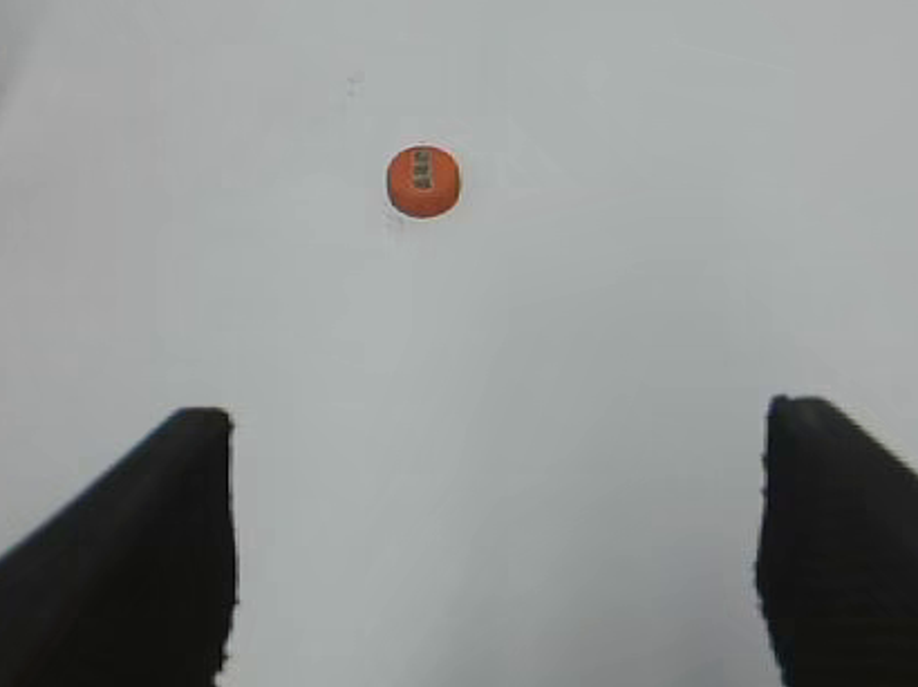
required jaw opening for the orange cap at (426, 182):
1.1 inches
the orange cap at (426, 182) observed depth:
16.7 inches
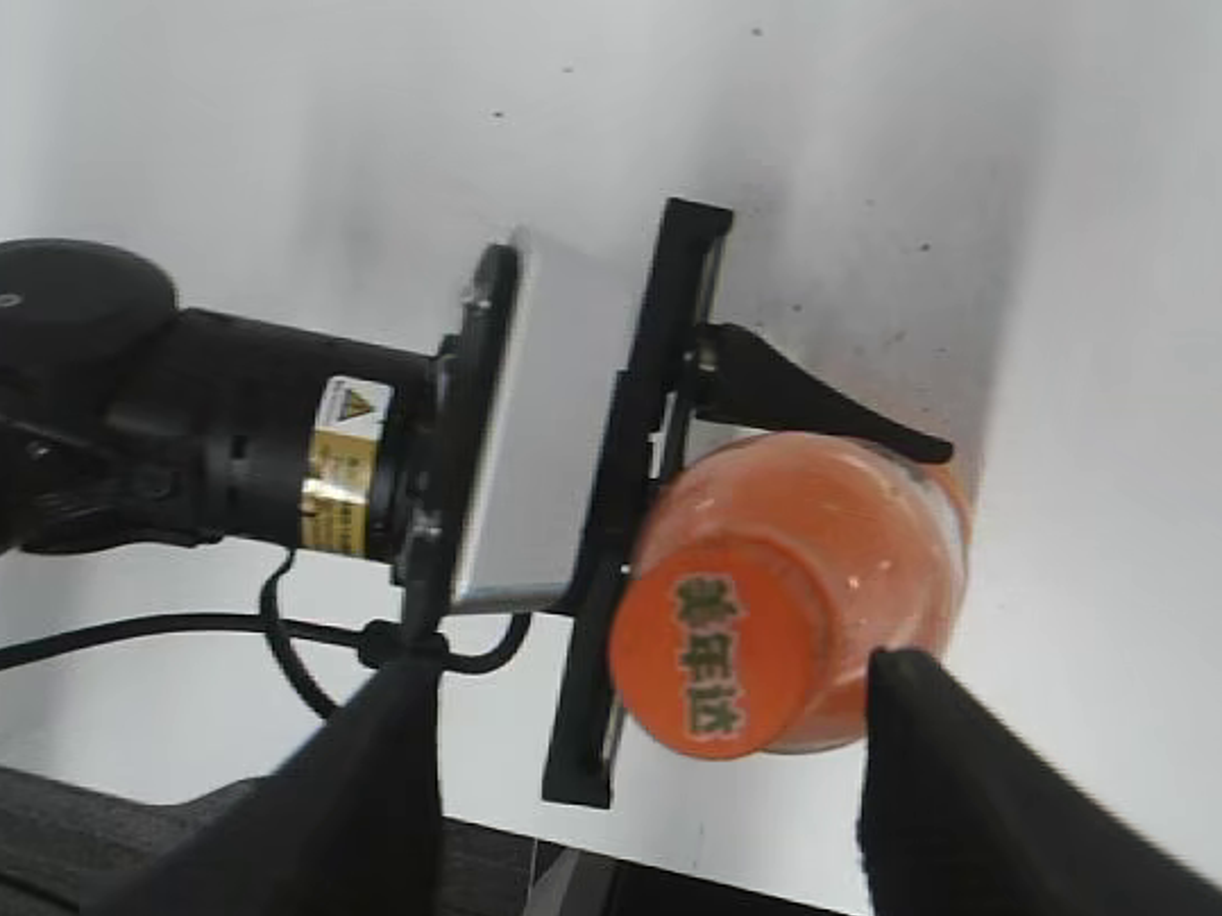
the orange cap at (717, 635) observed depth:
7.0 inches
